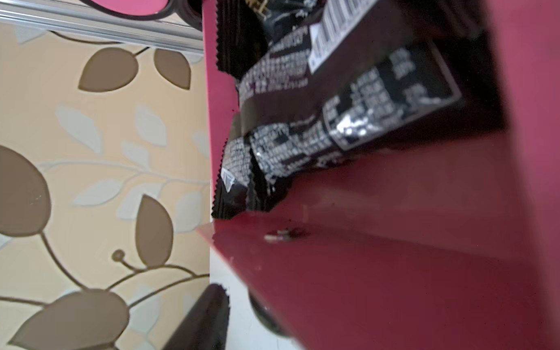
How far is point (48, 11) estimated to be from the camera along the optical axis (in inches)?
16.07

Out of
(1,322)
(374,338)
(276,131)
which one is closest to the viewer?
(374,338)

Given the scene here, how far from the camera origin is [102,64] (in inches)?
18.20

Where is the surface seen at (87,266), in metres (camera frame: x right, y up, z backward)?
(-0.293, -0.127, -0.434)

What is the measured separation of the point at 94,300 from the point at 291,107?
19.55 inches

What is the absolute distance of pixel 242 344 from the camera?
0.26m

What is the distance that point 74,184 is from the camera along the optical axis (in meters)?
0.43

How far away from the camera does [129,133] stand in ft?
1.55

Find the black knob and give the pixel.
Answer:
(266, 320)

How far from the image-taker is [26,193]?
0.41 m

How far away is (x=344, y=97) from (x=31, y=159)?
0.53 metres

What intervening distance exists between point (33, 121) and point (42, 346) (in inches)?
11.85

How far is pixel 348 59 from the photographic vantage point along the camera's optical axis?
0.06 m

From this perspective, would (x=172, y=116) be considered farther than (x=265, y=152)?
Yes

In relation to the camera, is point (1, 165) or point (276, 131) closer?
point (276, 131)

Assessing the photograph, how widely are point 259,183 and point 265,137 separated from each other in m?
0.02

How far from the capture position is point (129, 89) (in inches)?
18.79

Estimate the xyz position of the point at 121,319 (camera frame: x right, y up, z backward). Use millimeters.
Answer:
(-244, -205, -447)
